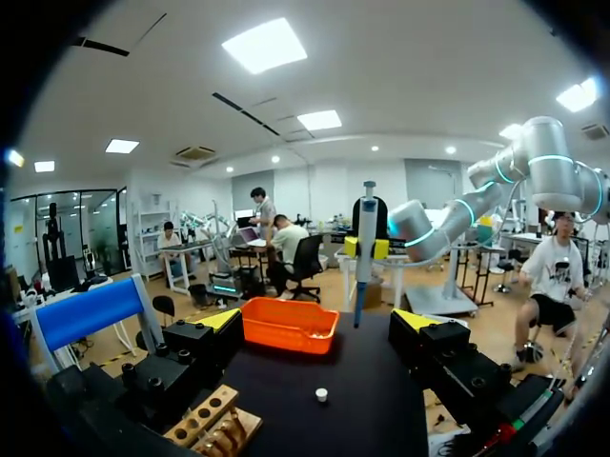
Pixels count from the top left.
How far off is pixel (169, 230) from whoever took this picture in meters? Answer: 3.03 m
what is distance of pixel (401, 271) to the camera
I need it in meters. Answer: 1.73 m
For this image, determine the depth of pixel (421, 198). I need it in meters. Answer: 4.76 m
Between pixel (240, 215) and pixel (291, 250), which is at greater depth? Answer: Pixel (240, 215)
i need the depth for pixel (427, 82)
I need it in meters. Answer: 1.54 m
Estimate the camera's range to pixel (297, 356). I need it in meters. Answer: 0.47 m
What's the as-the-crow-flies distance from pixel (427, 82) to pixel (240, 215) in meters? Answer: 6.01 m
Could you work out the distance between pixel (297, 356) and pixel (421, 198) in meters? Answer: 5.34 m
